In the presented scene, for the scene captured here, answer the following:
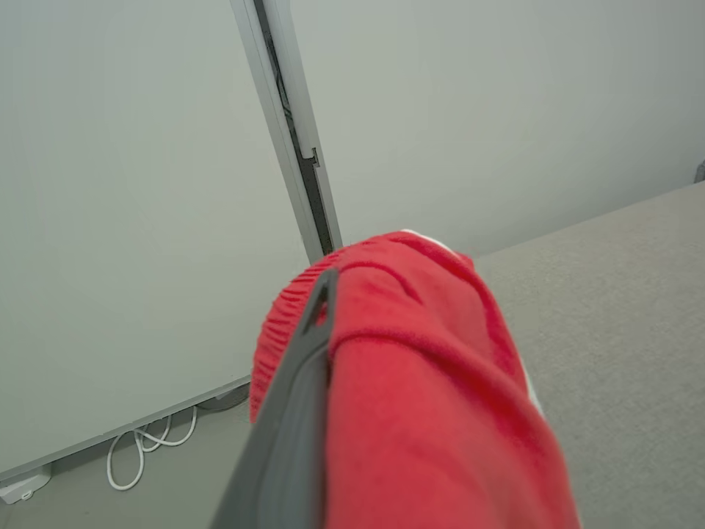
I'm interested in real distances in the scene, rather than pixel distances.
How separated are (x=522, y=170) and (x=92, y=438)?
1.060 meters

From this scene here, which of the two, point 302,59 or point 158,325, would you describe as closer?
point 302,59

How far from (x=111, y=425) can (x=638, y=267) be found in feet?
3.035

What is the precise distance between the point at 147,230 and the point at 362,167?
14.83 inches

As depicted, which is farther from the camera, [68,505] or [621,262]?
[68,505]

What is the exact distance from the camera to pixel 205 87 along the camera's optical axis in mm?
510

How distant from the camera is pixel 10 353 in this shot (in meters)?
0.573

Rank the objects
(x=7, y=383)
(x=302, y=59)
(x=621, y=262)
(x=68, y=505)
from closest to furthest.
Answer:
(x=621, y=262), (x=302, y=59), (x=7, y=383), (x=68, y=505)

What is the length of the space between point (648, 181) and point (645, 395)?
938 millimetres

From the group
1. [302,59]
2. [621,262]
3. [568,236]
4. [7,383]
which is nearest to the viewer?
[621,262]

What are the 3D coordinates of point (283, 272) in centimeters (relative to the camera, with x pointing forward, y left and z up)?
(68.7, 13.4, -1.7)

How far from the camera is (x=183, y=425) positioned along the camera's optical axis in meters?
0.784

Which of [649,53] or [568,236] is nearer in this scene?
[568,236]

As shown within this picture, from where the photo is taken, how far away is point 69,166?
49.3cm

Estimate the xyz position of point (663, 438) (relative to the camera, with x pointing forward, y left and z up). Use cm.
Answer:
(23.8, -21.3, -12.0)

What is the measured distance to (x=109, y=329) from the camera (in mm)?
617

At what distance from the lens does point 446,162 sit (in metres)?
0.700

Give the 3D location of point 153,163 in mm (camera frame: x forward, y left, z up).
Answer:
(530, 303, 153)

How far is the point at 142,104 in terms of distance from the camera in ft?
1.616

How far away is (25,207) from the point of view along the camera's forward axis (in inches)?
19.46

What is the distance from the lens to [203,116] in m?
0.526

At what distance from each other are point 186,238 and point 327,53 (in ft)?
1.228

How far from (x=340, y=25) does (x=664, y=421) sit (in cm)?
60.1
